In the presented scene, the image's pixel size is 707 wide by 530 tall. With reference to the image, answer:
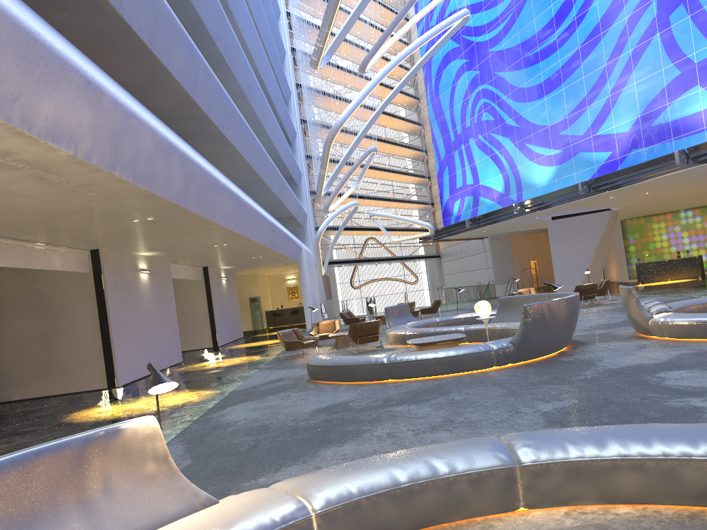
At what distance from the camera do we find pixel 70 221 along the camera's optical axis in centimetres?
1073

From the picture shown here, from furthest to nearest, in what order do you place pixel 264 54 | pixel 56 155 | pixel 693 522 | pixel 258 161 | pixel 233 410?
1. pixel 264 54
2. pixel 258 161
3. pixel 233 410
4. pixel 56 155
5. pixel 693 522

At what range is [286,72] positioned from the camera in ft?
126

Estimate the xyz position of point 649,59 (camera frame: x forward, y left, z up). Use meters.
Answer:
(22.64, -10.94, 8.37)

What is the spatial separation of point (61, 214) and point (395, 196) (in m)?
45.0

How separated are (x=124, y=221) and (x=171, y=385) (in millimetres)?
8561

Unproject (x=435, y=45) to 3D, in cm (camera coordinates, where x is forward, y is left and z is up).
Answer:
(2620, -350, 1031)

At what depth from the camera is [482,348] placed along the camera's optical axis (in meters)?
9.97

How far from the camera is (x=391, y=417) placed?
742 cm

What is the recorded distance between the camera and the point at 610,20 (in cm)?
2422

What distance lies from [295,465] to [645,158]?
871 inches

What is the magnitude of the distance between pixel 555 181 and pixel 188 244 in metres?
18.8

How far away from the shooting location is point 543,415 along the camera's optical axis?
21.4 feet

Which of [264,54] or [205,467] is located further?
[264,54]

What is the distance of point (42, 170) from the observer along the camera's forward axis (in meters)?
7.13

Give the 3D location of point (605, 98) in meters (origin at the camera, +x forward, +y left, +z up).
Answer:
(25.05, -10.30, 7.68)

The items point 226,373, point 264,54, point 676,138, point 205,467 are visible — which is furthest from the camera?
point 264,54

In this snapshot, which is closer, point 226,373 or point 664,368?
point 664,368

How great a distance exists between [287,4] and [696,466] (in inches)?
1816

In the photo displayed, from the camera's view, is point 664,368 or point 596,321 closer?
point 664,368

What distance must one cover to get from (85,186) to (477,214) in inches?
1189

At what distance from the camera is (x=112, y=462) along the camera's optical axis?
3457 mm

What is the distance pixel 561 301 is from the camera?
414 inches
